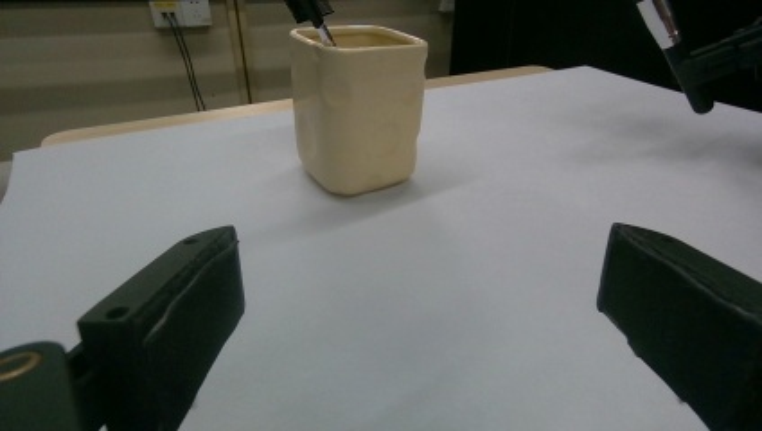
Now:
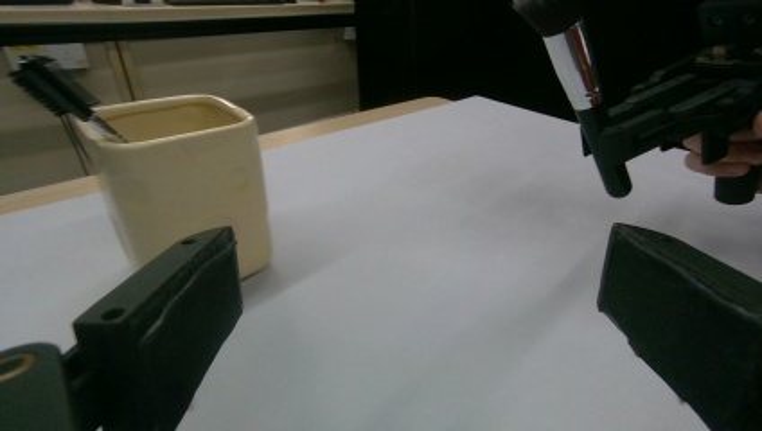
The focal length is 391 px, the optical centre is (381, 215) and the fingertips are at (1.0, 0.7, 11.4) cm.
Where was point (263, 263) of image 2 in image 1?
[406, 175]
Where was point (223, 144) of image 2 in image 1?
[405, 60]
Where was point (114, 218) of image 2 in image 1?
[303, 118]
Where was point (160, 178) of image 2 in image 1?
[359, 81]
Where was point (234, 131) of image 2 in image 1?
[415, 50]
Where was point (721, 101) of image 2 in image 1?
out of view
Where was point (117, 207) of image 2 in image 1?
[318, 104]
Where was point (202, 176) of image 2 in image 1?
[385, 85]
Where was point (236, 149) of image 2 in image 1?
[413, 66]
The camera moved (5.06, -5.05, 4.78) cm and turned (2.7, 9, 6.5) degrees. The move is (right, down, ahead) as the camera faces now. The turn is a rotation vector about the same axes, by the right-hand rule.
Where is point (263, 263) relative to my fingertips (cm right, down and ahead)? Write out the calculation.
In image 1: (406, 175)
Lens distortion: small
Corrected for the turn = (406, 175) rotated by (-2.7, -9, -6.5) degrees = (341, 194)
Disparity in x = 341 - 263 = 78 px
Pixels from centre = 341 - 381 = -40 px
Depth = (focal length * move right - pixels from centre * move ahead) / disparity = (391 * 5.06 - (-40) * 4.78) / 78 = (1978.46 - (-191.2)) / 78 = 2169.66 / 78 = 27.8 cm
Right of the camera = (x - centre x) * depth / focal length = (263 - 381) * 27.8 / 391 = -8.4 cm
Down from the camera = (y - centre y) * depth / focal length = (263 - 215) * 27.8 / 391 = 3.4 cm
From the fingertips = (right, down, depth) - fingertips = (-8.4, 3.4, 27.8) - (1.0, 0.7, 11.4) = (-9.4, 2.7, 16.4) cm
If I closed now, would that point be between the fingertips? no
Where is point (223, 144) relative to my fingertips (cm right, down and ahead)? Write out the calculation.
In image 1: (405, 60)
Lens distortion: small
Corrected for the turn = (405, 60) rotated by (-2.7, -9, -6.5) degrees = (327, 82)
Disparity in x = 327 - 223 = 104 px
Pixels from centre = 327 - 381 = -54 px
Depth = (focal length * move right - pixels from centre * move ahead) / disparity = (391 * 5.06 - (-54) * 4.78) / 104 = (1978.46 - (-258.12)) / 104 = 2236.58 / 104 = 21.5 cm
Right of the camera = (x - centre x) * depth / focal length = (223 - 381) * 21.5 / 391 = -8.7 cm
Down from the camera = (y - centre y) * depth / focal length = (144 - 215) * 21.5 / 391 = -3.9 cm
From the fingertips = (right, down, depth) - fingertips = (-8.7, -3.9, 21.5) - (1.0, 0.7, 11.4) = (-9.7, -4.6, 10.1) cm
If I closed now, would that point be between the fingertips? no
